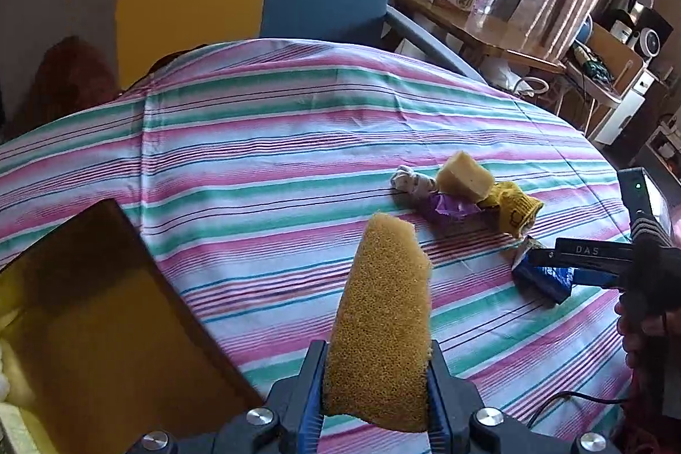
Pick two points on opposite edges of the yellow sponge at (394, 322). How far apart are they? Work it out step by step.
Physical size ≈ 3.0 cm
Endpoints: (335, 319), (429, 324)
Apparent size = sqrt((429 - 335)^2 + (324 - 319)^2) = 94 px
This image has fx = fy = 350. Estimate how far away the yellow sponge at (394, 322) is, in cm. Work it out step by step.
Distance from the camera = focal length * physical size / apparent size = 350 * 3.0 / 94 = 11.2 cm
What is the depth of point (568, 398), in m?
0.293
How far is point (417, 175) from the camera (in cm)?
37.6
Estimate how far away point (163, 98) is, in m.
0.354
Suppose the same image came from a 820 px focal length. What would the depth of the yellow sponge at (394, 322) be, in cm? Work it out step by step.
Distance from the camera = focal length * physical size / apparent size = 820 * 3.0 / 94 = 26.2 cm
